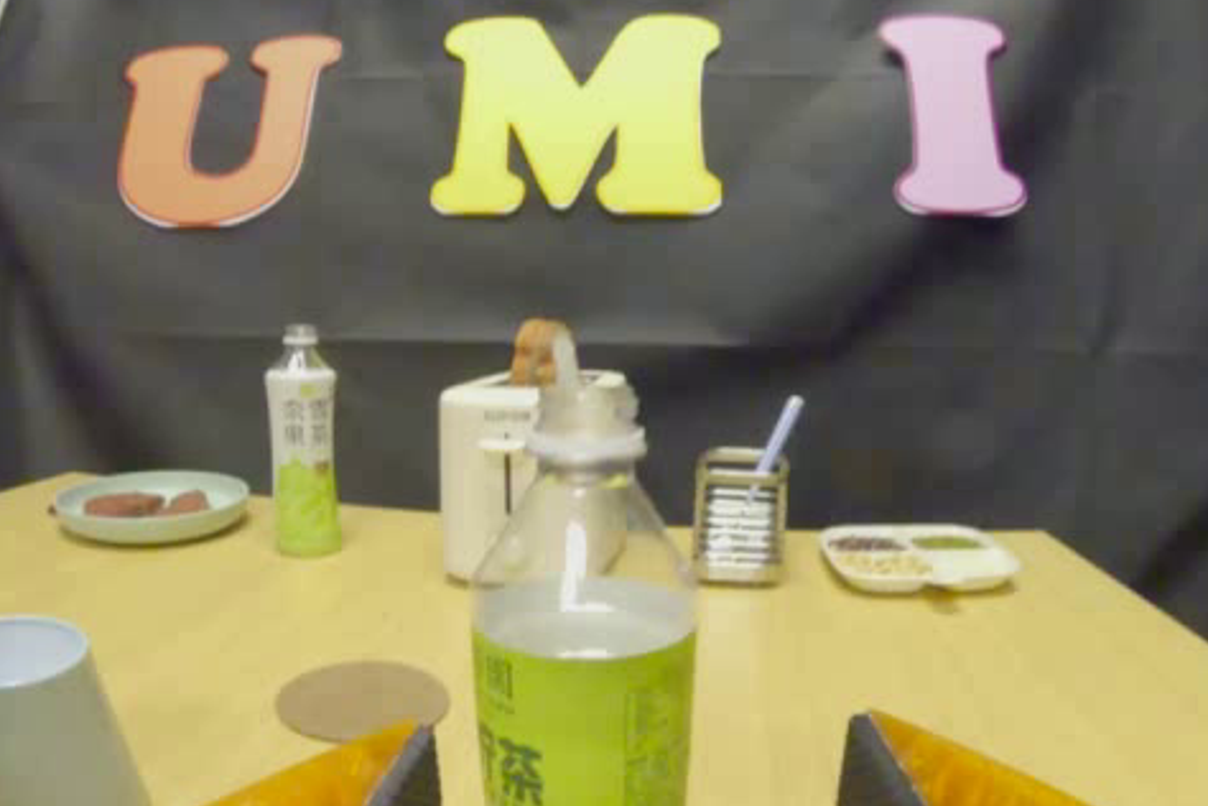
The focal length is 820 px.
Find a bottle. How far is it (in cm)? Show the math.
Pixel: (577, 587)
Endpoints: (474, 651), (691, 660)
Size in pixels = √((691 − 474)² + (660 − 651)²) = 217 px
Real size ≈ 5.3 cm
Distance = focal length × real size ÷ size in pixels = 820 × 5.3 ÷ 217 = 20.0 cm
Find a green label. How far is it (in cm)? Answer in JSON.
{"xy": [587, 715], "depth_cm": 18.3}
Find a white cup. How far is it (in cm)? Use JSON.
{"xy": [54, 697], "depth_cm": 21.9}
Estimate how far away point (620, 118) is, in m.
0.89
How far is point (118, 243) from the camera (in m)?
0.91
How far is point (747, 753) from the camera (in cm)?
36.5
